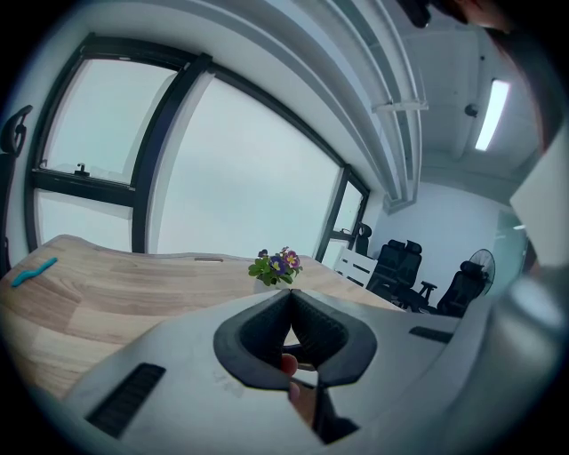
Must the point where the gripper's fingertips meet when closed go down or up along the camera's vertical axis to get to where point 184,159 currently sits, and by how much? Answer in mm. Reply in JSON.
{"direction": "up", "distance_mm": 441}

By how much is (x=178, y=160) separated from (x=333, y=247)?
1984 mm

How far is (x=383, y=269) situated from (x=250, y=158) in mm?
1921

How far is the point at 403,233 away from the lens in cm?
228.2

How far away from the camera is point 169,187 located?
2.036 feet

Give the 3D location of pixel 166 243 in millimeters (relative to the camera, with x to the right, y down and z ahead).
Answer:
(-763, 119, 683)

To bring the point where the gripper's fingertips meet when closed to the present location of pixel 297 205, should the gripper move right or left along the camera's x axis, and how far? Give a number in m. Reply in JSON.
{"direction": "right", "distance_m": 0.095}

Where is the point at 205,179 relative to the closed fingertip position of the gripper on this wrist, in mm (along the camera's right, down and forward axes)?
(-511, -338, 630)

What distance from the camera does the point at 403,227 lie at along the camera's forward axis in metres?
2.304

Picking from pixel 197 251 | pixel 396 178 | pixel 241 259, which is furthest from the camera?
pixel 396 178

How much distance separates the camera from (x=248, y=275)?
498mm

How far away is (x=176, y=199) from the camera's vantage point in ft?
2.179

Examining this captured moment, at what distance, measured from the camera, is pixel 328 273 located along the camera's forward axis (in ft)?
2.447

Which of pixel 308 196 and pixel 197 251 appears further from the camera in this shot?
pixel 308 196

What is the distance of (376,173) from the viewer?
146.7 cm

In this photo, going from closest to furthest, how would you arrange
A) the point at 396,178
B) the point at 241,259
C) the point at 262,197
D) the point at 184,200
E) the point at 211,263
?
the point at 211,263, the point at 241,259, the point at 184,200, the point at 262,197, the point at 396,178

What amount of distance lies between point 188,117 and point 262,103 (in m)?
0.527

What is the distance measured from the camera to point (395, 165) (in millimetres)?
1373

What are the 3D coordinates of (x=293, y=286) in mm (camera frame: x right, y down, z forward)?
(30, 247, 510)

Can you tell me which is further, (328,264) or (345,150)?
(328,264)

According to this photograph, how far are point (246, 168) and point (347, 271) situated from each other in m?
1.217

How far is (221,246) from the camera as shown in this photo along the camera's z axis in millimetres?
924

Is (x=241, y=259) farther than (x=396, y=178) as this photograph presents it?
No

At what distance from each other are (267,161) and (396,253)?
2586 millimetres

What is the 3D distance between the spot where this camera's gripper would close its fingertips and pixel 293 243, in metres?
1.274

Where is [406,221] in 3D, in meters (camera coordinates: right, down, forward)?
(2.534, -0.078, 2.269)

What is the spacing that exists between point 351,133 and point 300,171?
22.14 inches
